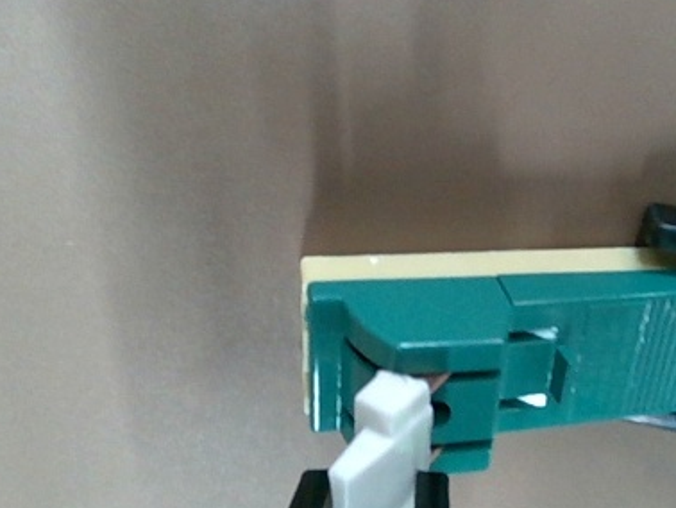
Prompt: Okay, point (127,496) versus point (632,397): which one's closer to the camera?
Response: That would be point (632,397).

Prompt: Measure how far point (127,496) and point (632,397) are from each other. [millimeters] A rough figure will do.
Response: roughly 159 mm

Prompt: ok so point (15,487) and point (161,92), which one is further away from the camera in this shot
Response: point (15,487)

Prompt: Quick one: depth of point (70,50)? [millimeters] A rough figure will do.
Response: 171 mm.

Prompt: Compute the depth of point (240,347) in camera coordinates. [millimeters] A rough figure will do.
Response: It's about 208 mm away.

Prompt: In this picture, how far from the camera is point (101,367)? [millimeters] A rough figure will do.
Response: The depth is 206 mm.

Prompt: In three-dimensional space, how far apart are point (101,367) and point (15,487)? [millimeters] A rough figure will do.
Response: It's about 51 mm.

